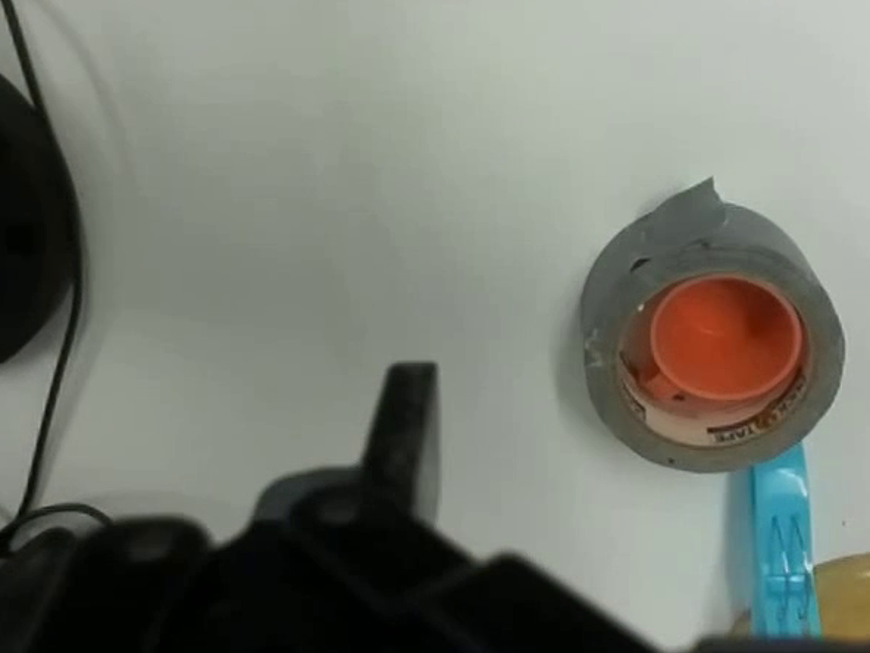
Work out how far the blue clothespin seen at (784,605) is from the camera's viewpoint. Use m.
0.467 m, roughly.
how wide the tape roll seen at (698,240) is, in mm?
It's about 101 mm across.
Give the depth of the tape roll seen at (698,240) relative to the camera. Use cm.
About 41.0 cm.
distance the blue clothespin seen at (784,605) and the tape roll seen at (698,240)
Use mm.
It comes to 173 mm.
